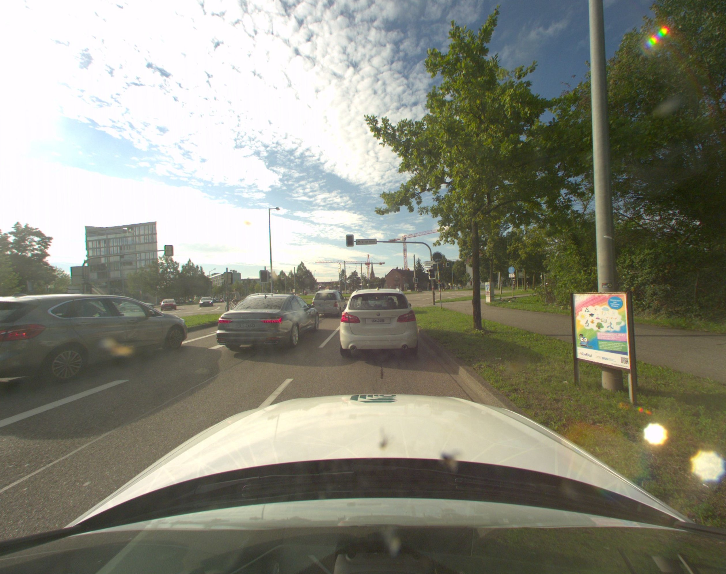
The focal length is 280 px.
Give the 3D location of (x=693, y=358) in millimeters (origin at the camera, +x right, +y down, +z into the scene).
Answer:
(5382, 1145, 4402)

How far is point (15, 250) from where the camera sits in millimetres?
48048

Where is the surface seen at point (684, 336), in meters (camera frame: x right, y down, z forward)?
(6.95, 1.05, 5.84)

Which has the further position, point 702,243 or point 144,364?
point 702,243

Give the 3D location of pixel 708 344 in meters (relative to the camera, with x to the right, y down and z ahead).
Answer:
(6.53, 1.07, 5.09)

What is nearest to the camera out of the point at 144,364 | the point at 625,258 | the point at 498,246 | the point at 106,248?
the point at 144,364

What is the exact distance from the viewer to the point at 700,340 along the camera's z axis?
5.49 m

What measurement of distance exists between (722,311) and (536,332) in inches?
157

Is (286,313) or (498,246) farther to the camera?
(498,246)

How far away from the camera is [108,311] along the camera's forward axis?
6.16 metres

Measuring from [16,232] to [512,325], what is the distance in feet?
258

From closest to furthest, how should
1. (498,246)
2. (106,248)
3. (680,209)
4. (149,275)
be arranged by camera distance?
(680,209) → (498,246) → (106,248) → (149,275)

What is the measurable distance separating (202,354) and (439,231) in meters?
8.28

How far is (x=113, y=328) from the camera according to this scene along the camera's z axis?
5.93 metres

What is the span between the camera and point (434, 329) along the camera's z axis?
346 inches

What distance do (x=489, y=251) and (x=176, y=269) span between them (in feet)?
242

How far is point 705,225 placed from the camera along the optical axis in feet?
23.4

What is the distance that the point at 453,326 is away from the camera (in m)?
9.26

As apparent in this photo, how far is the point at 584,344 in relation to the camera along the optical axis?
348cm

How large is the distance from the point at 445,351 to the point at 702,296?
6809 millimetres

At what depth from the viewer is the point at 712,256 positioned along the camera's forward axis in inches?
269

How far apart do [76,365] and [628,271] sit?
1424cm

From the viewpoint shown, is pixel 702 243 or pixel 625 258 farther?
pixel 625 258
